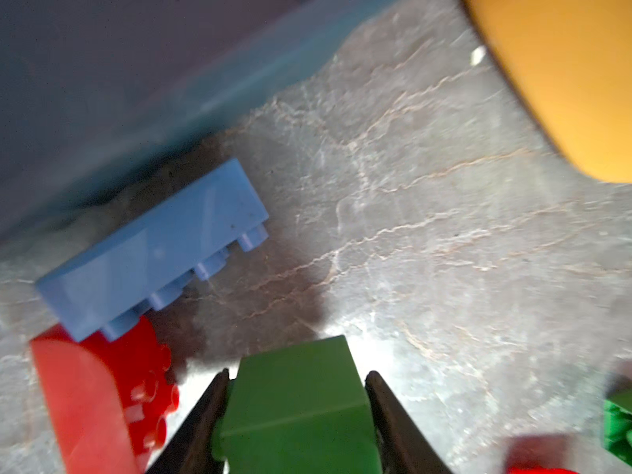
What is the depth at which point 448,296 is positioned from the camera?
13.4 cm

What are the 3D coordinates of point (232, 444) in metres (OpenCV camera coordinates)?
(-0.021, 0.048, 0.065)

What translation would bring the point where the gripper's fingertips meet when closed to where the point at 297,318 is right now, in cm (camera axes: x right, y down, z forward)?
(-0.1, -1.7, 2.3)

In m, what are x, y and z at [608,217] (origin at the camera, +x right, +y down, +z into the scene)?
(0.152, -0.010, 0.151)

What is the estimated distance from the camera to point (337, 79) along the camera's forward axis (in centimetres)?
11.0

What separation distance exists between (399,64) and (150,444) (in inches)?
6.38

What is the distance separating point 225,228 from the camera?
0.255 ft

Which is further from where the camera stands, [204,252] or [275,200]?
[275,200]

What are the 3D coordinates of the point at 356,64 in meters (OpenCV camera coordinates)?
(0.016, -0.067, 0.111)

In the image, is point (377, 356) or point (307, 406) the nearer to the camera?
point (307, 406)

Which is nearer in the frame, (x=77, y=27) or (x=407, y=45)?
(x=77, y=27)

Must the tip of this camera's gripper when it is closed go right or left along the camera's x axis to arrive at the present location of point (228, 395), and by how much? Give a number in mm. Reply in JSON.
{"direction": "left", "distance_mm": 19}

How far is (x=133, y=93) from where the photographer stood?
0.090 m

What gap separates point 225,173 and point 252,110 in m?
0.041

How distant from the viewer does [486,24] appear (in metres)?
0.112

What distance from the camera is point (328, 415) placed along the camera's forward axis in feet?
0.221

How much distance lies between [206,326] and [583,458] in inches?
8.88

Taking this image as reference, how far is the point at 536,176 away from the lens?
138 mm

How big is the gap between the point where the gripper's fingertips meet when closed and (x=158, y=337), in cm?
5.9

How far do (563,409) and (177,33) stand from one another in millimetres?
253

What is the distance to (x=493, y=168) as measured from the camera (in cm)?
13.2

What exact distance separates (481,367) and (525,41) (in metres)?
0.137

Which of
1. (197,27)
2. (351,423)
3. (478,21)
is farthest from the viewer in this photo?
(478,21)

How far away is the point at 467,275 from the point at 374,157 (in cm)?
7.1

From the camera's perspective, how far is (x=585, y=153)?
12.4 cm

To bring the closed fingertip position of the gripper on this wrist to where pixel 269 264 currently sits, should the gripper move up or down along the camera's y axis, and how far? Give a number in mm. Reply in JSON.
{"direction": "up", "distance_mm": 39}

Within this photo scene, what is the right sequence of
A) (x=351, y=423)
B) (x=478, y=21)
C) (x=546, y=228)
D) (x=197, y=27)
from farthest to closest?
(x=546, y=228) → (x=478, y=21) → (x=197, y=27) → (x=351, y=423)
